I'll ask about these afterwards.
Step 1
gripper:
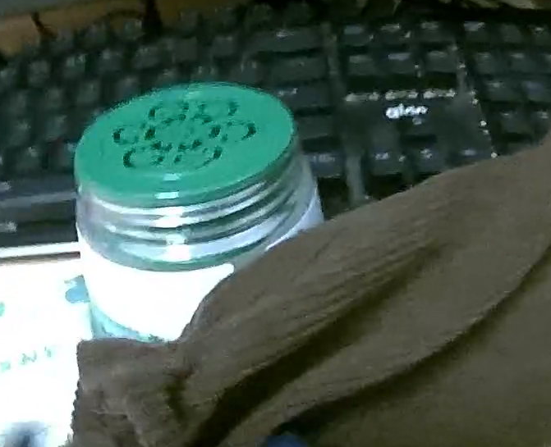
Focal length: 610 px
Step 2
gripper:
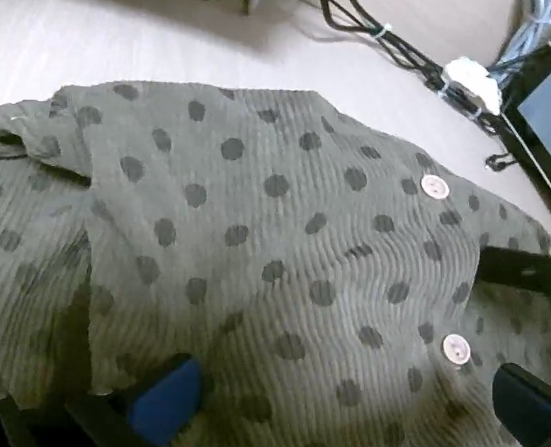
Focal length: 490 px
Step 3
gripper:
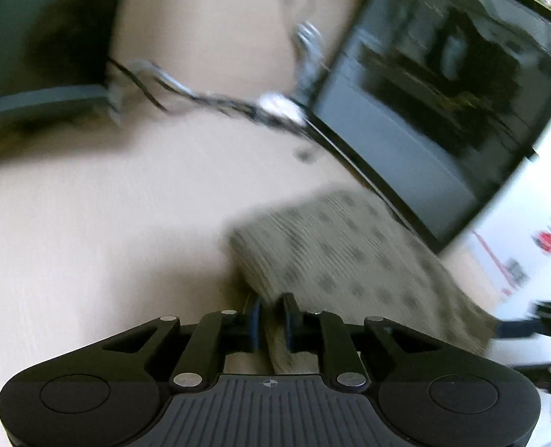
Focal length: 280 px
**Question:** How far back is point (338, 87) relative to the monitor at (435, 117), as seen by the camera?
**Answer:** About 11.8 cm.

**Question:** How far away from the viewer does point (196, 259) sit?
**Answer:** About 22.2 cm.

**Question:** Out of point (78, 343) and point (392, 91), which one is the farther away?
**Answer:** Point (392, 91).

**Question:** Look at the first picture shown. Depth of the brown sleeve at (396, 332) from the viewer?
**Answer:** About 14.4 cm.

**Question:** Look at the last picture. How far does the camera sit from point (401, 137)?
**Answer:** About 34.7 cm.

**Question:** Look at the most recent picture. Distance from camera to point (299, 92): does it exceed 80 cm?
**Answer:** No.

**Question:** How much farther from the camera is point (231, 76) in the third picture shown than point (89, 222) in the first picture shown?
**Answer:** 26.3 cm.

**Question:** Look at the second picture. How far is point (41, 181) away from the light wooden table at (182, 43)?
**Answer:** About 16.7 cm.

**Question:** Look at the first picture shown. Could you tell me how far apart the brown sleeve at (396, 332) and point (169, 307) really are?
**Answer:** About 5.6 cm.

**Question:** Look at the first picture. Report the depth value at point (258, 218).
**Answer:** About 15.2 cm.

